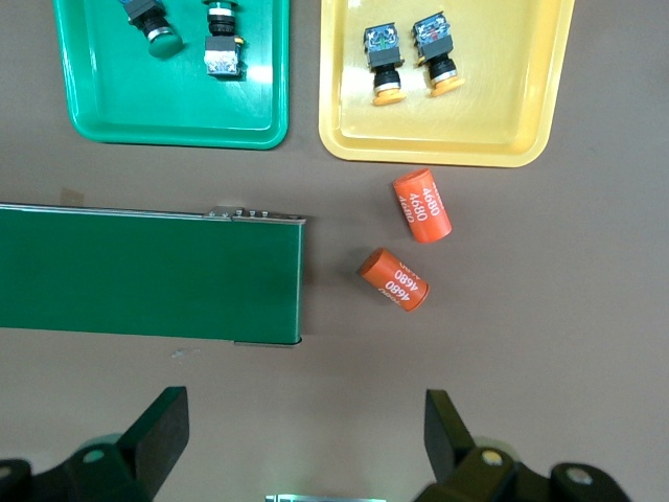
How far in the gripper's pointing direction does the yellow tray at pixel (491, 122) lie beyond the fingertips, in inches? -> approx. 13.4 inches
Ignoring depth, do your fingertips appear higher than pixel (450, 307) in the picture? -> no
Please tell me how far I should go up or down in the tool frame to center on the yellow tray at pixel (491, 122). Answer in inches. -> 7.0 inches up
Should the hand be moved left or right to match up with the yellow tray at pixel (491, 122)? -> right
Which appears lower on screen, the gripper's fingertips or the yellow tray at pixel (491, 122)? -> the gripper's fingertips
